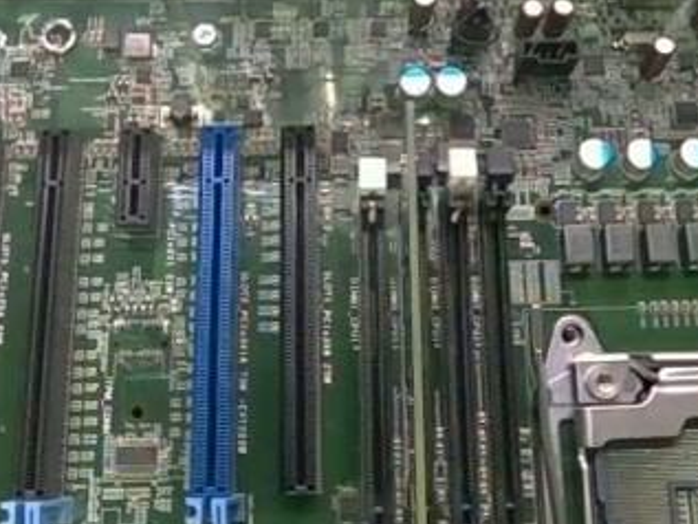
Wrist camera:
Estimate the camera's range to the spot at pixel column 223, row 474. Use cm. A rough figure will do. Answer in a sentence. Along the camera's viewing axis, the spot at pixel column 223, row 474 is 20 cm out.
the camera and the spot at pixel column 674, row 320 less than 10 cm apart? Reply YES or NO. NO
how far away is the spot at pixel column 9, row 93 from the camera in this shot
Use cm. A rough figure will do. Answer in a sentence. From the viewpoint of this photo, the spot at pixel column 9, row 93 is 23 cm away.
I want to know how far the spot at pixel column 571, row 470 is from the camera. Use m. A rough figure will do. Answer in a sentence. The spot at pixel column 571, row 470 has a depth from the camera of 0.21 m.
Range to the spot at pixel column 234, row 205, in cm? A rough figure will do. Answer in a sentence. The spot at pixel column 234, row 205 appears at a camera distance of 22 cm.
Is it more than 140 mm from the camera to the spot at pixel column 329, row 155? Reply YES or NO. YES
